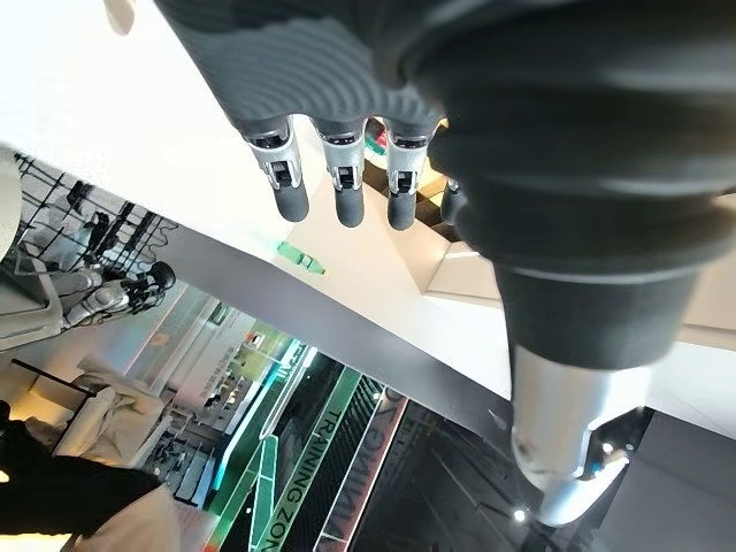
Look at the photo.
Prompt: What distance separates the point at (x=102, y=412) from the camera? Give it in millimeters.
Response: That's 1297 millimeters.

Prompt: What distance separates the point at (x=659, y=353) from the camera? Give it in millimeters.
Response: That's 68 millimeters.

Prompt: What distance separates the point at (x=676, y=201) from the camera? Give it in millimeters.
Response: That's 51 millimeters.

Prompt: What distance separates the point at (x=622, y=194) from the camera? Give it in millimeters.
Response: That's 51 millimeters.

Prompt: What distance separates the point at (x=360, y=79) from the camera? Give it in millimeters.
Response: That's 71 millimeters.

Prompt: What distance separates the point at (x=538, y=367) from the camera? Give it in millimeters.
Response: That's 77 millimeters.

